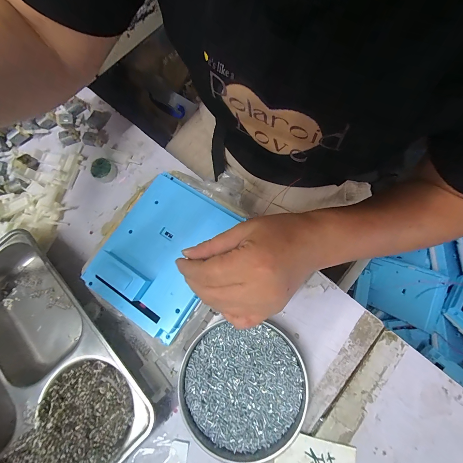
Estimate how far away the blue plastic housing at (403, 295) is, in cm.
55.5
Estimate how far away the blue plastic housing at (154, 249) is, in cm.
26.5
